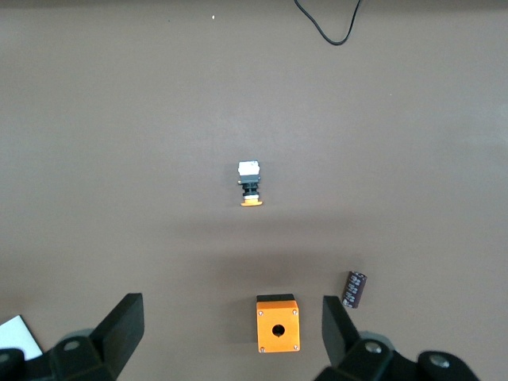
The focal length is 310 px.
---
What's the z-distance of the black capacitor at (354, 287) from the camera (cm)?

Roughly 57.0 cm from the viewpoint.

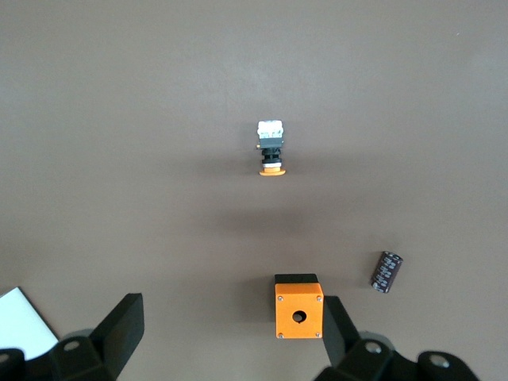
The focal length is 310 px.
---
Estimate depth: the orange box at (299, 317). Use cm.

Around 47.9 cm.

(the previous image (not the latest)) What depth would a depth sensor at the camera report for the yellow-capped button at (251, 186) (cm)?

54.7 cm from the camera.

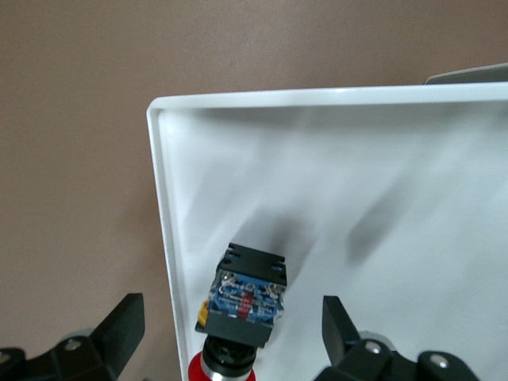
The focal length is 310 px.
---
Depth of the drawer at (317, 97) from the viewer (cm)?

10.7 cm.

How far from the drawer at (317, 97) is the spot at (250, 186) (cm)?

Straight line: 6.7 cm.

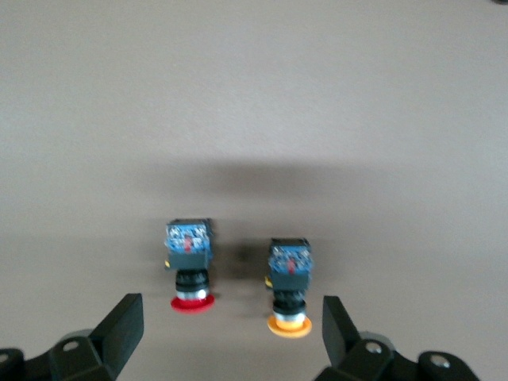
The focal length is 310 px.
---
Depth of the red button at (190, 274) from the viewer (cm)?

Around 26.2 cm.

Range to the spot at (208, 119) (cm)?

Looks like 26.7 cm.

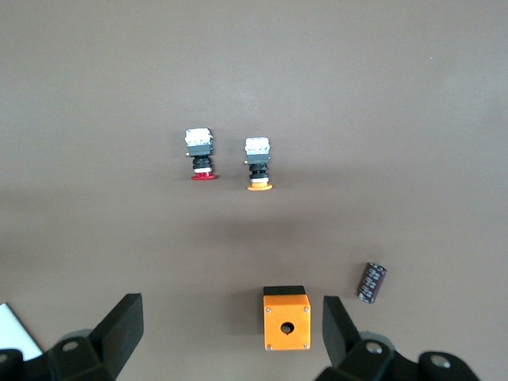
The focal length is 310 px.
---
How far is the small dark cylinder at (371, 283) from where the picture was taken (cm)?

Close to 51.3 cm.

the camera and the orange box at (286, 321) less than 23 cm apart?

No

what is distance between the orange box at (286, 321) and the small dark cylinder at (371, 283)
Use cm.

Looks like 15.8 cm.

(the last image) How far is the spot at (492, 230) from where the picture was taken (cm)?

It's 51.3 cm away.

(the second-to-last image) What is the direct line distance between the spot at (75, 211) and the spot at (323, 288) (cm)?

About 24.2 cm, straight-line.

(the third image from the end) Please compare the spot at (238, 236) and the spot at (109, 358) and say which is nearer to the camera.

The spot at (109, 358) is closer to the camera.

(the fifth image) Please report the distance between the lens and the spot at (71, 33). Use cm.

Maybe 44.9 cm.

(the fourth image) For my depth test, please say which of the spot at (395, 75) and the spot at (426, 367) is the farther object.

The spot at (395, 75) is more distant.

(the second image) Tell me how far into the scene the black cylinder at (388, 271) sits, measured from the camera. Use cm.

That's 49.4 cm.

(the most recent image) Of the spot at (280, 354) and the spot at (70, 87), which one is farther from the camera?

The spot at (280, 354), by depth.

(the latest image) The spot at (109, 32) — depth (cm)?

Close to 44.9 cm.

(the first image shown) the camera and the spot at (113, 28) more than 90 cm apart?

No

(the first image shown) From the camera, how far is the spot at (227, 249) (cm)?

The camera is 57.9 cm from the spot at (227, 249).

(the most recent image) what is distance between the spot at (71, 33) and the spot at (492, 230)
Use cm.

Just about 73.6 cm.

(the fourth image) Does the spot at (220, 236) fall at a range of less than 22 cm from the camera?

No

